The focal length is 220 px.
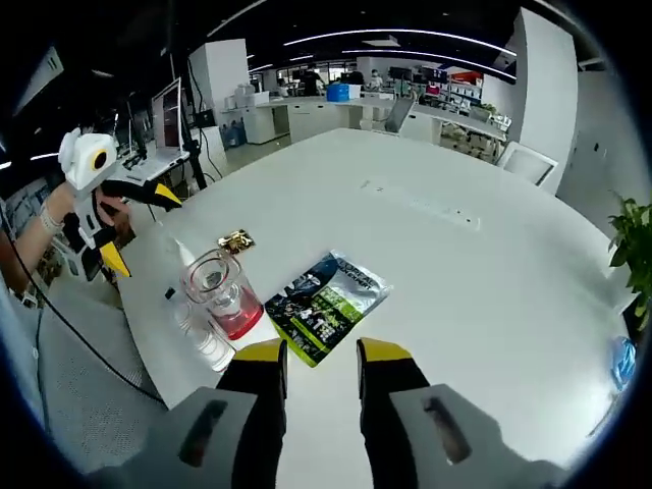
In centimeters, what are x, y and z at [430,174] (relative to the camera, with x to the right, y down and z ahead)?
(31.7, -20.8, 56.2)

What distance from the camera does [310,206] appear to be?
0.46m

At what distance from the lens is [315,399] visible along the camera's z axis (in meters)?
0.19

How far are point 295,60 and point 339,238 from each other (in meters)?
6.30

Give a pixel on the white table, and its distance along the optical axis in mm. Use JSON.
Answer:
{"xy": [458, 234], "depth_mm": 364}

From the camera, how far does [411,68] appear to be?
11.637ft

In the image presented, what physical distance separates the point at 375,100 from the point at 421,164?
8.562 ft

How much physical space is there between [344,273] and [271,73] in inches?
248.67

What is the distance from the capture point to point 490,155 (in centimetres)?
245.0

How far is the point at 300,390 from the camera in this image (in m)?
0.20

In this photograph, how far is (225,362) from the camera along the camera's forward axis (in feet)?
0.48

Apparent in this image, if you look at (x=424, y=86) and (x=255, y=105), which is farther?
(x=424, y=86)

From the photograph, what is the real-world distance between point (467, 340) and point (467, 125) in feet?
7.38

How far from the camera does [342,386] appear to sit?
197 millimetres

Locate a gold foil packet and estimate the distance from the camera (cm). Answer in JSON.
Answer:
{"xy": [236, 241], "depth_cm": 38.7}

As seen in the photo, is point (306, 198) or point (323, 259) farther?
point (306, 198)

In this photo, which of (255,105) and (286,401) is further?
(255,105)

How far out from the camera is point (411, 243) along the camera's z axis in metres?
0.35

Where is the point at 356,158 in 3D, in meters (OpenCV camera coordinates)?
(0.106, -0.284, 0.666)
